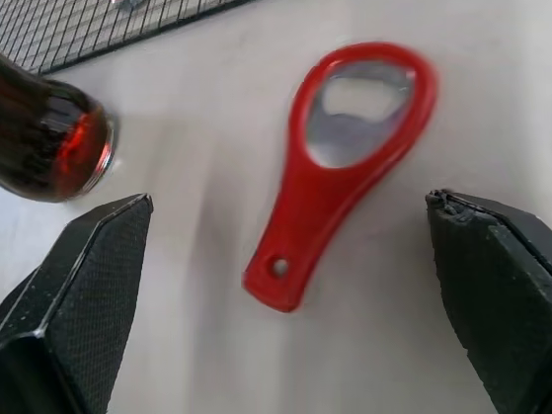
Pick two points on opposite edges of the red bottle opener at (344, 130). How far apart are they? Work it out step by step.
Physical size ≈ 8.2 cm
Endpoints: (244, 271), (403, 48)
Apparent size = √((403 - 244)² + (271 - 48)²) = 274 px
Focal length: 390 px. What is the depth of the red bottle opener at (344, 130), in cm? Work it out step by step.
Distance = focal length · physical size / apparent size = 390 · 8.2 / 274 = 11.7 cm
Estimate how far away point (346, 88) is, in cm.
12.3
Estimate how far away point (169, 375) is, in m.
0.118
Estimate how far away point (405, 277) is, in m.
0.095
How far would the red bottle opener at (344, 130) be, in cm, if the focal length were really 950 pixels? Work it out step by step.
Distance = focal length · physical size / apparent size = 950 · 8.2 / 274 = 28.4 cm
